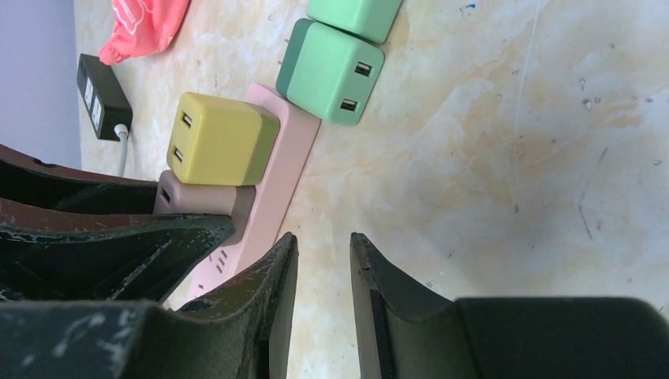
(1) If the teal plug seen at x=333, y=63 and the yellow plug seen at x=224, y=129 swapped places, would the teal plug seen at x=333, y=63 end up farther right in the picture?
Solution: no
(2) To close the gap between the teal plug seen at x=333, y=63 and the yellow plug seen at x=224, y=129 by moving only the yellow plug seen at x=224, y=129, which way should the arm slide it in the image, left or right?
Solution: right
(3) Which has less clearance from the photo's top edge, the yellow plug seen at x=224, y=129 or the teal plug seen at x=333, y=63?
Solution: the teal plug
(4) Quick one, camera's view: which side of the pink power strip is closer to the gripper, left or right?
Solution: right
